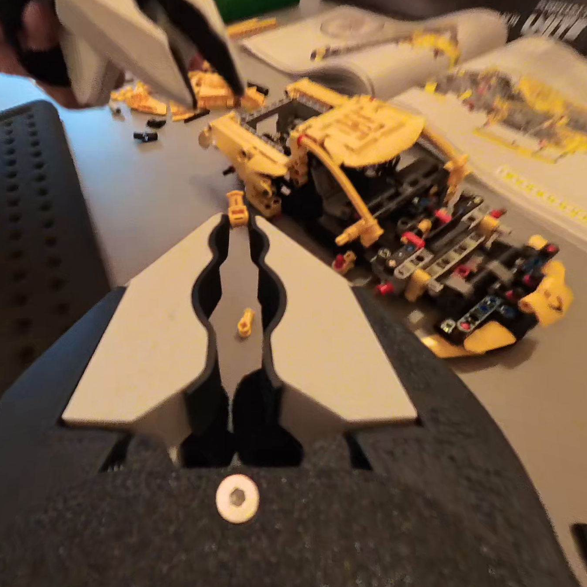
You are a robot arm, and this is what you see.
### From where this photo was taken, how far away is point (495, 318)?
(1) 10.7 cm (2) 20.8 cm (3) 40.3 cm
2

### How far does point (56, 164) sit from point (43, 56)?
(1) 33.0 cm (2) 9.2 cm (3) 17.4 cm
3

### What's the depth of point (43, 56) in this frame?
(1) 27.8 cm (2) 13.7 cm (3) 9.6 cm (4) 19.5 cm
2

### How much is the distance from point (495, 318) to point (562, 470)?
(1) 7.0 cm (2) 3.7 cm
1

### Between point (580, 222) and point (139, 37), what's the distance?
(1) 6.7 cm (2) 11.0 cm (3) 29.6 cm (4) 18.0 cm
3

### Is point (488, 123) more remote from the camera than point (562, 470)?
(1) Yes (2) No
1

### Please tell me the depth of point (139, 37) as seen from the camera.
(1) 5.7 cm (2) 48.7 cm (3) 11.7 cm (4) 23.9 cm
3

